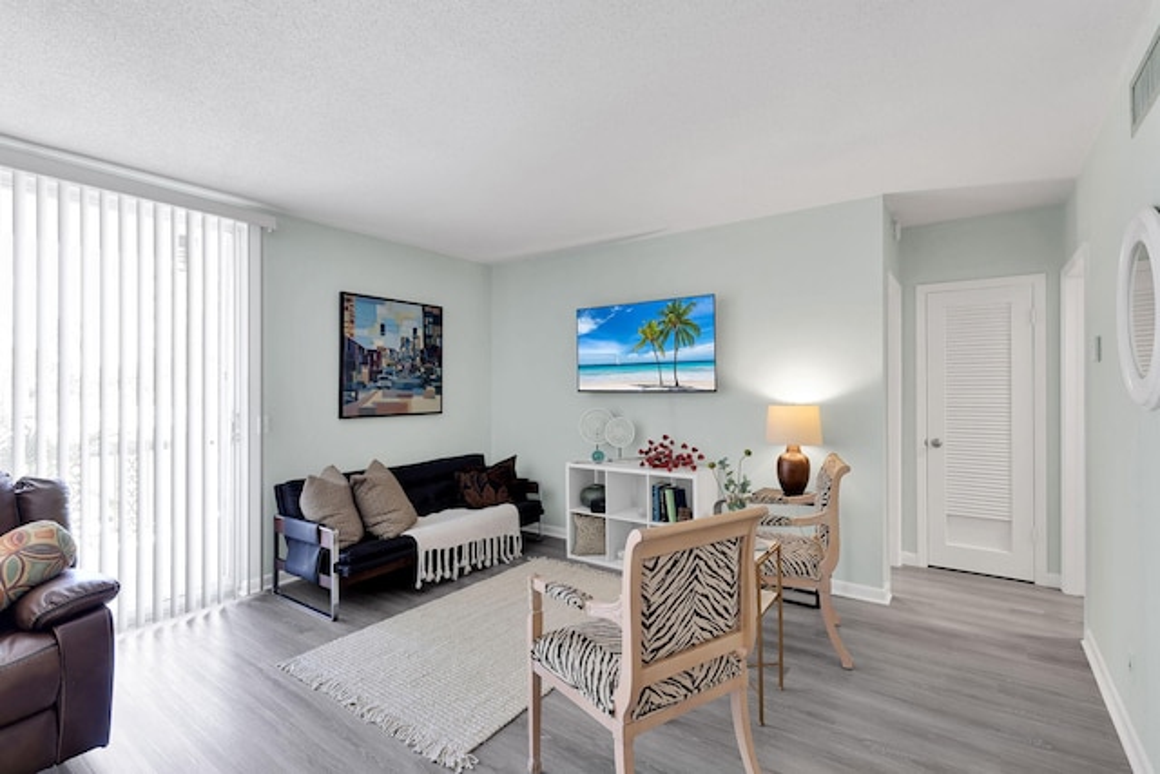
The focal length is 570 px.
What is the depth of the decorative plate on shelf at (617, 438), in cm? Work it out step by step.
Endpoints: (618, 415), (618, 456)
True span ≈ 34.0 cm
Apparent span = 456 - 415 = 41 px
Depth = focal length × true span / apparent span = 570 × 34.0 / 41 = 472.7 cm
